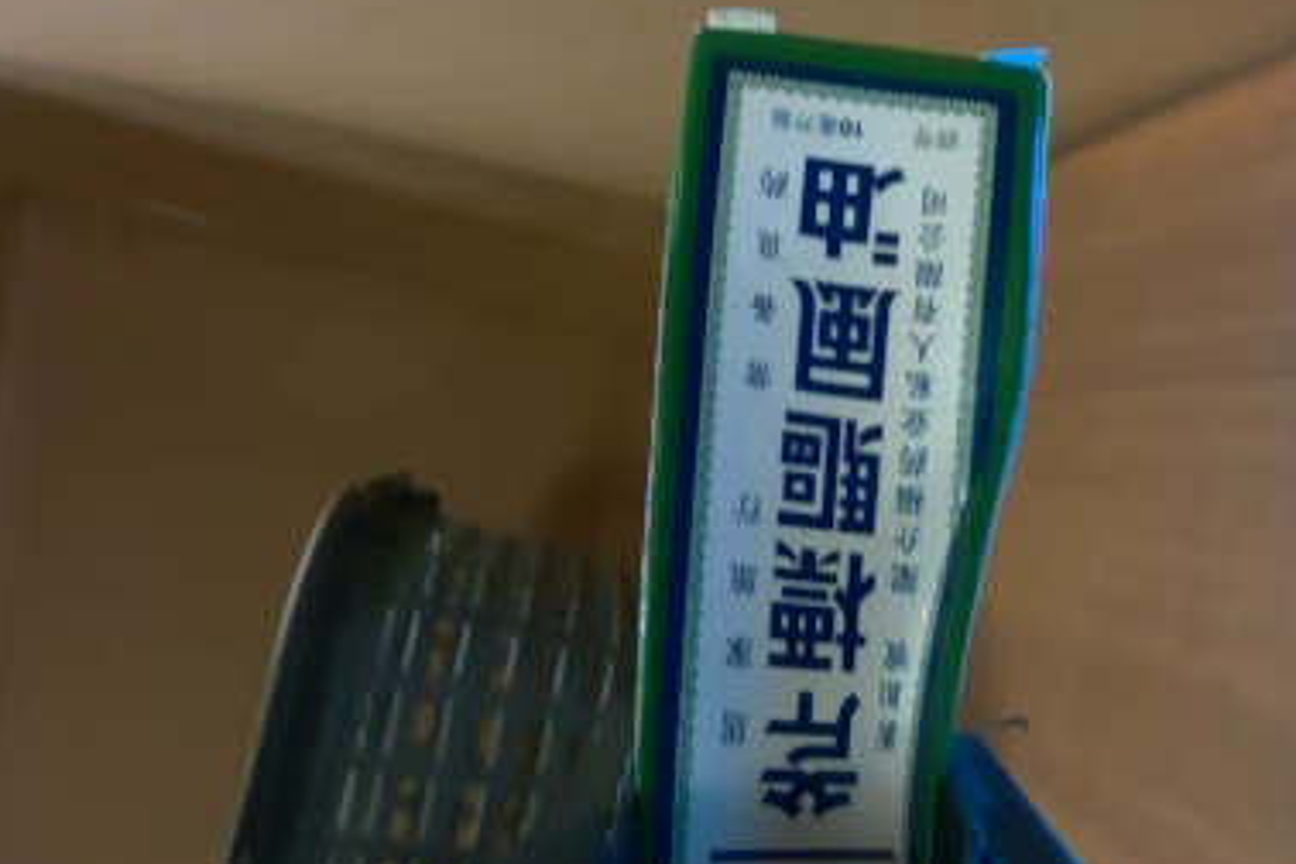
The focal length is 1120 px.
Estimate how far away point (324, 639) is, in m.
0.48
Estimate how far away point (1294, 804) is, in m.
0.26
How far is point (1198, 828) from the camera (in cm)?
29.1
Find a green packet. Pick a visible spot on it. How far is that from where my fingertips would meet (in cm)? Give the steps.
Where the fingertips would meet: pixel (796, 782), depth ≈ 9.5 cm
Green packet: pixel (858, 186), depth ≈ 8.0 cm
Ahead = object depth - fingertip depth = 8.0 - 9.5 = -1.5 cm
Right of the fingertips ≈ 0.4 cm
Down from the fingertips ≈ -4.8 cm
Straight-line distance = √(ahead² + right² + down²) = √((-1.5)² + 0.4² + (-4.8)²) = 5.0 cm
